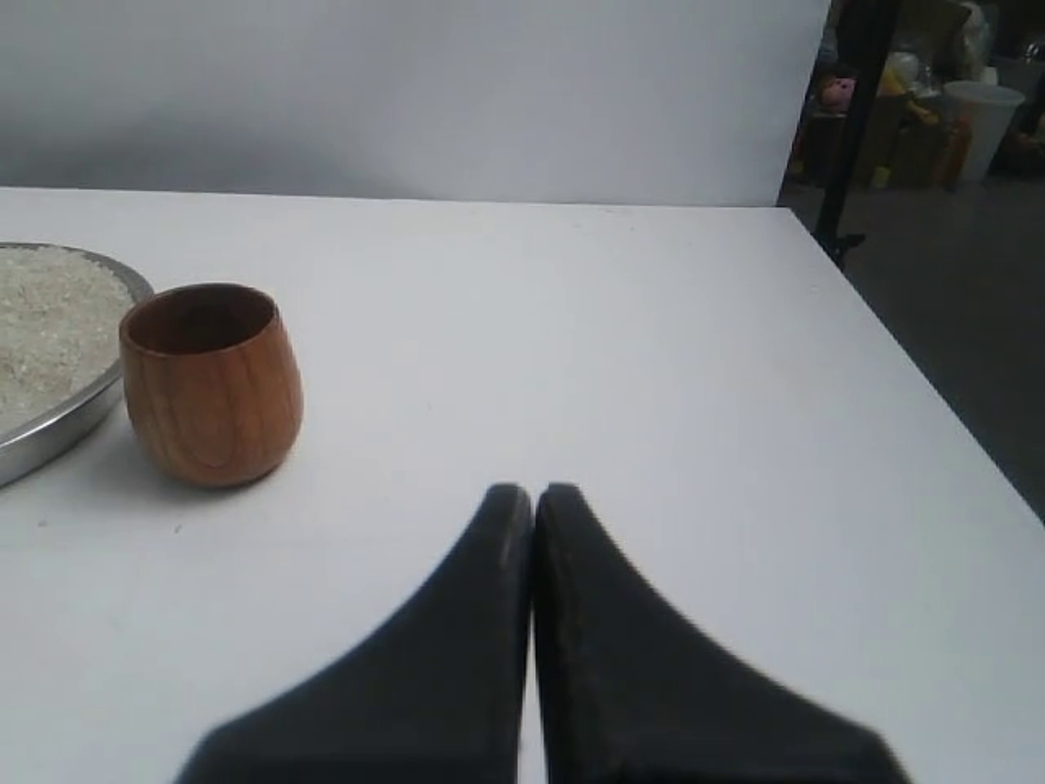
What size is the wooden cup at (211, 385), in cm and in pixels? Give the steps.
Real size ≈ 9.5 cm
Edges: (197, 285), (226, 485)
Apparent size = √((226 − 197)² + (485 − 285)²) = 202 px
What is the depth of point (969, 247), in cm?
271.3
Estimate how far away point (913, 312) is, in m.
2.298
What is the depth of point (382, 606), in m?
0.327
